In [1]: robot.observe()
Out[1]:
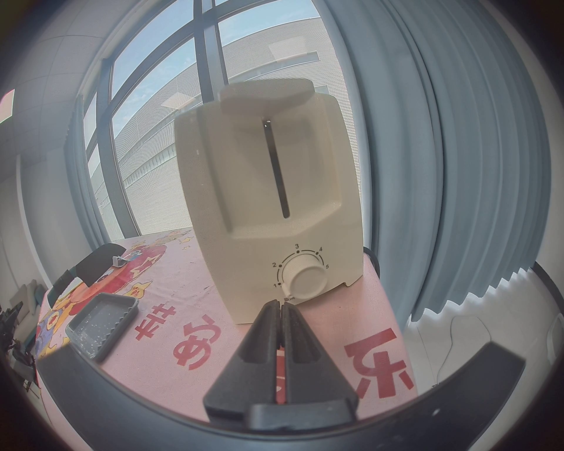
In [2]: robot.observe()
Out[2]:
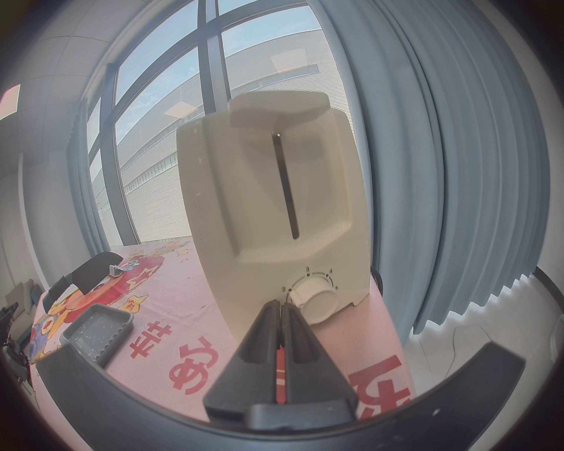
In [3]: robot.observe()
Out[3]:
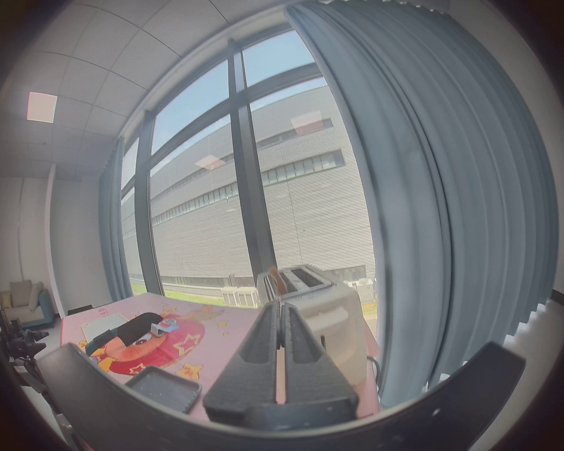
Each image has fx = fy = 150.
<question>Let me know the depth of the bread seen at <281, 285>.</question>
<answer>approx. 0.224 m</answer>
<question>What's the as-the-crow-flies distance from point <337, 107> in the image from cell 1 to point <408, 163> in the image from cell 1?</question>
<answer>approx. 0.434 m</answer>
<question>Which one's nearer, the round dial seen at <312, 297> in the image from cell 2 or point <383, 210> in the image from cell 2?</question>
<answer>the round dial seen at <312, 297> in the image from cell 2</answer>
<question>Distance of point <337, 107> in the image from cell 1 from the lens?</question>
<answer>approx. 0.086 m</answer>
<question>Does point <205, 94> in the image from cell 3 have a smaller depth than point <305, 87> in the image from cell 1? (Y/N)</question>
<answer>N</answer>
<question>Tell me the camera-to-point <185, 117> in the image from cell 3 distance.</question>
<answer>approx. 1.131 m</answer>
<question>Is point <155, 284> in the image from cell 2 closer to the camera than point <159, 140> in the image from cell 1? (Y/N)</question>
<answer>Y</answer>
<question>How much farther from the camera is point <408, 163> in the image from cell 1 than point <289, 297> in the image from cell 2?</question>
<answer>0.255 m</answer>
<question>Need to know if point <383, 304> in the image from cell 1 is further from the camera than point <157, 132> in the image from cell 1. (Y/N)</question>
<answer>N</answer>
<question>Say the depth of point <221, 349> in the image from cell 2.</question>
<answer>approx. 0.102 m</answer>
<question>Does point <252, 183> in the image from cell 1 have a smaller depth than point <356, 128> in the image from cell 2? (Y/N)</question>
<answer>Y</answer>
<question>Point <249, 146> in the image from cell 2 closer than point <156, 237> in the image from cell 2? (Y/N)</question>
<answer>Y</answer>
